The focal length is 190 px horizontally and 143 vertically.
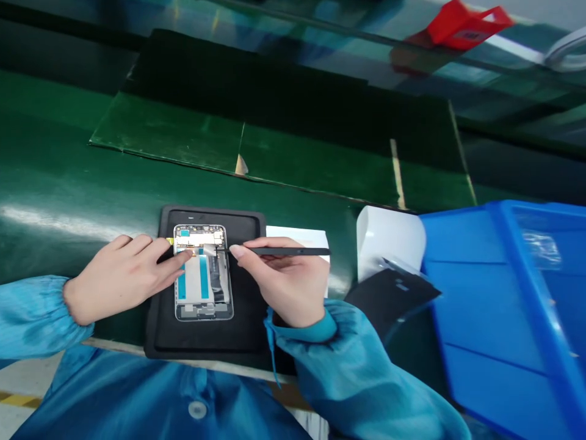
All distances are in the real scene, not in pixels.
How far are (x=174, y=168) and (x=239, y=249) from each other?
193 millimetres

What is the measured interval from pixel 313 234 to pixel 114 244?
29.7 centimetres

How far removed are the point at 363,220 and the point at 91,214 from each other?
44.0 cm

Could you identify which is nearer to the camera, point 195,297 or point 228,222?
point 195,297

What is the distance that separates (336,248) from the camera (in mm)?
426

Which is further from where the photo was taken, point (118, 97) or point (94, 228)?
point (118, 97)

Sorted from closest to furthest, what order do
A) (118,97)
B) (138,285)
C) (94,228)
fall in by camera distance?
(138,285) → (94,228) → (118,97)

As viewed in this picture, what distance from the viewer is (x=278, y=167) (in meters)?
0.382

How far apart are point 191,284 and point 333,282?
234mm

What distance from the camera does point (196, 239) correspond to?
25.4cm

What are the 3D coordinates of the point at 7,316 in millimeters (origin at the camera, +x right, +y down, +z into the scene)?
(-208, 114, 68)

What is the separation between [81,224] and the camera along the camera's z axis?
0.169 metres

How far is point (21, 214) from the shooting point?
120mm

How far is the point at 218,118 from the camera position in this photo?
34.6 cm

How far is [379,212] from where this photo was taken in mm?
464

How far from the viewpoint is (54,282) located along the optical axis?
106 mm

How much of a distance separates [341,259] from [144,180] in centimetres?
36.2

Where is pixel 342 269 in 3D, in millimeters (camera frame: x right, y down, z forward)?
(68, 105, 417)

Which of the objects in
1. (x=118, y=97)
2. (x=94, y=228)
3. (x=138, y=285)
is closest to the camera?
(x=138, y=285)

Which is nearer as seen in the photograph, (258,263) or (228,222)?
(258,263)

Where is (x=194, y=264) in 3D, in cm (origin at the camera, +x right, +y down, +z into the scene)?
(-11.3, 8.3, 24.9)

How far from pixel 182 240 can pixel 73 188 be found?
19.4 centimetres

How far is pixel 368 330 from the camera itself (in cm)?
29.6
